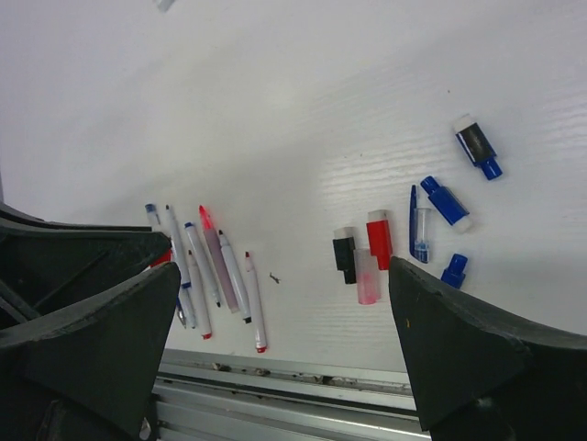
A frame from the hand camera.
Q1. What's the distance from my viewpoint to the surface at (437,43)?
A) 5 cm
B) 9 cm
C) 23 cm
D) 14 cm
A1. C) 23 cm

Q2. Distance, the surface at (437,43) to the surface at (407,338)?
A) 41 cm
B) 88 cm
C) 19 cm
A2. C) 19 cm

Q3. When you look at this photo, can you tell me which of the two, the surface at (126,296) or the surface at (471,189), is positioned farther away from the camera that took it?
A) the surface at (471,189)
B) the surface at (126,296)
A3. A) the surface at (471,189)

Q4. what's the real distance the surface at (471,189) to the surface at (70,82)
A) 110 cm
B) 24 cm
C) 51 cm
A4. C) 51 cm

Q5. distance from camera to the surface at (407,338)?
A) 27 cm
B) 12 cm
A5. B) 12 cm

